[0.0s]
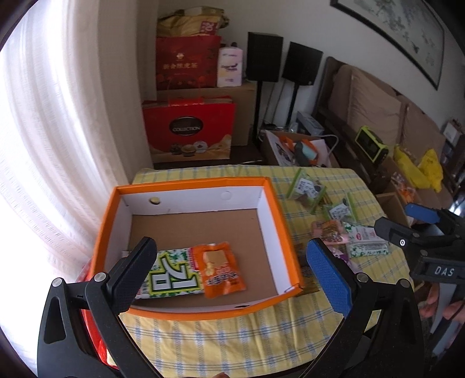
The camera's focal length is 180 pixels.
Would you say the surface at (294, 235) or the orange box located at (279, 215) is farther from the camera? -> the surface at (294, 235)
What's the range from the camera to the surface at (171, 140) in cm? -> around 60.1 cm
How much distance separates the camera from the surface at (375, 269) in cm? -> around 23.6 cm
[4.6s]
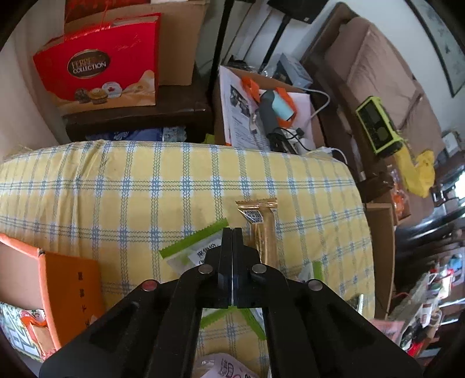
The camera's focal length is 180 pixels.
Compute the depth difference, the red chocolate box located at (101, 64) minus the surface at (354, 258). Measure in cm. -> around 5.4 cm
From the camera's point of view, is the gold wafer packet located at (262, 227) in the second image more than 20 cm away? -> no
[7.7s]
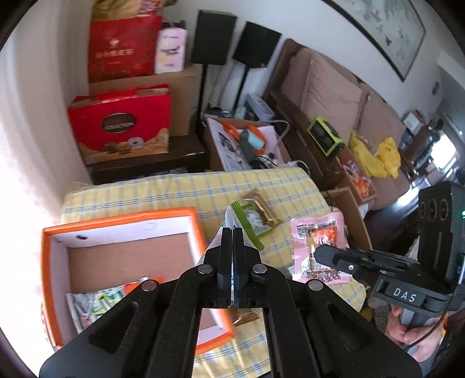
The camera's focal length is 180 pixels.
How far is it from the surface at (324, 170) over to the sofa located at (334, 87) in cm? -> around 57.7 cm
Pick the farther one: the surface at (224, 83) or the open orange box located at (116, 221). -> the surface at (224, 83)
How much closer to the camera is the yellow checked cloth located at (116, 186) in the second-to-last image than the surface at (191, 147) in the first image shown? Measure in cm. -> 49.7 cm
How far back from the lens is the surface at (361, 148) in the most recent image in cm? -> around 91.5 cm
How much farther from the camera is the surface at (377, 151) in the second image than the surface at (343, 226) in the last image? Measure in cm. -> 18.5 cm
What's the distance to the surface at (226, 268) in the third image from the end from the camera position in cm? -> around 22.8 cm
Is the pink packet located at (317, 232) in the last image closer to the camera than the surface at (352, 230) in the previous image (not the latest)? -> yes
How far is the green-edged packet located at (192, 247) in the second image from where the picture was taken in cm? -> around 13.8 cm
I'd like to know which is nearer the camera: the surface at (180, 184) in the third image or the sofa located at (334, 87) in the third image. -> the surface at (180, 184) in the third image
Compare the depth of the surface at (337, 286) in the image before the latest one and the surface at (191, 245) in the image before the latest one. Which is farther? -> the surface at (337, 286) in the image before the latest one
